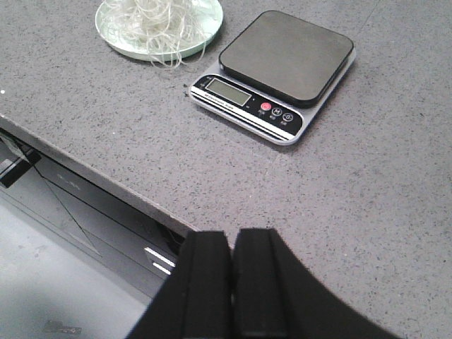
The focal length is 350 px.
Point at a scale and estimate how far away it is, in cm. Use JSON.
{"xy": [269, 82], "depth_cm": 41.0}
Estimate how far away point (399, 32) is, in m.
0.533
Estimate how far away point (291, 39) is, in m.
0.456
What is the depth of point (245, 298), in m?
0.078
